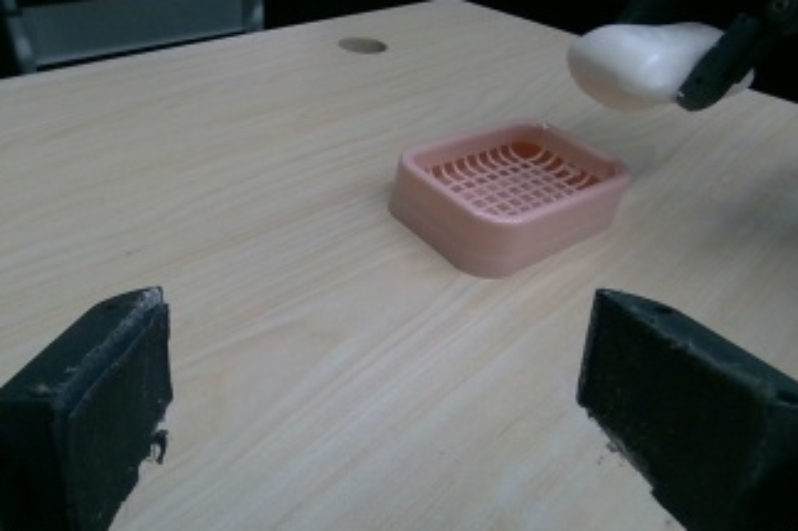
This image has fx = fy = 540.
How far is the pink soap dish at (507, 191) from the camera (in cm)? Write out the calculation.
Physical span ≈ 12.8 cm
Opposite edges: (404, 224), (625, 171)
Apparent span = √((625 − 404)² + (224 − 171)²) = 227 px
Depth = focal length × physical span / apparent span = 540 × 12.8 / 227 = 30.4 cm
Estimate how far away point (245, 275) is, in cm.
26.1
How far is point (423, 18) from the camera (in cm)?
61.1
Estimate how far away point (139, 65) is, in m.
0.44
